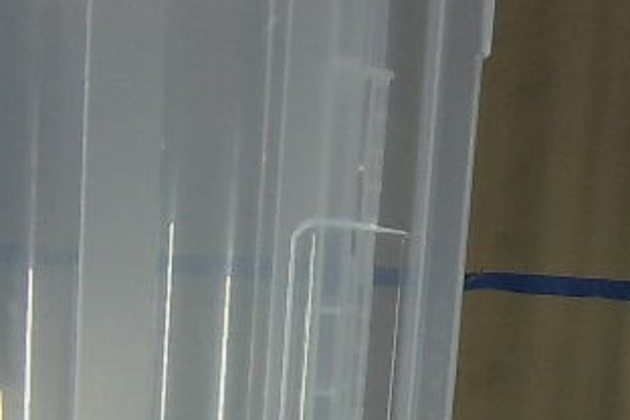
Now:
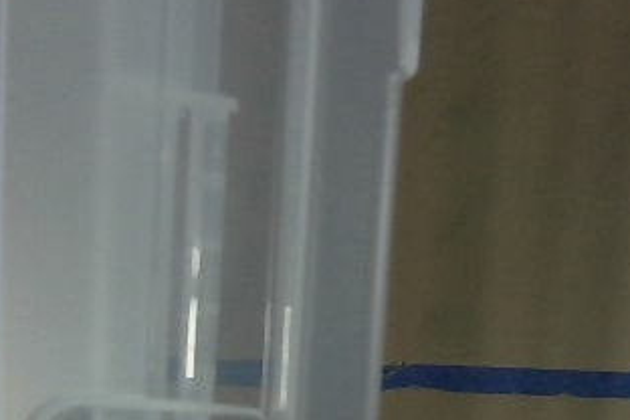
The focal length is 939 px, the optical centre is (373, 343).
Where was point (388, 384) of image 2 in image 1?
[469, 286]
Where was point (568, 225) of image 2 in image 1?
[602, 173]
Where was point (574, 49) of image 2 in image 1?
[608, 48]
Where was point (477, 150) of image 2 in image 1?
[537, 119]
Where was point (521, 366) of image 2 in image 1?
[567, 276]
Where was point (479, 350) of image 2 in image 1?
[536, 263]
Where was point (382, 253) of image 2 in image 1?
[468, 192]
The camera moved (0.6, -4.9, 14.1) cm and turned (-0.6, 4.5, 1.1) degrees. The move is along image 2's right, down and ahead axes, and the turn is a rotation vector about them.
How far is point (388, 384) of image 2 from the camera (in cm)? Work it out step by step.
In image 1: (469, 286)
Lens distortion: small
With the camera's turn undone = (469, 286) rotated by (0.6, -4.5, -1.1) degrees = (394, 275)
Shift in y = 275 - 384 = -109 px
Pixels from centre = 275 - 343 = -68 px
Depth = (focal length · move down - pixels from centre · move ahead) / shift = (939 · (-4.9) - (-68) · 14.1) / (-109) = (-4601.1 - (-958.8)) / (-109) = -3642.3 / (-109) = 33.4 cm
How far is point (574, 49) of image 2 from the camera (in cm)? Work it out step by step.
In image 1: (608, 48)
Lens distortion: small
With the camera's turn undone = (608, 48) rotated by (0.6, -4.5, -1.1) degrees = (526, 38)
Shift in x = 526 - 574 = -48 px
Pixels from centre = 526 - 373 = 153 px
Depth = (focal length · move right - pixels from centre · move ahead) / shift = (939 · 0.6 - 153 · 14.1) / (-48) = (563.4 - 2157.3) / (-48) = -1593.9 / (-48) = 33.2 cm
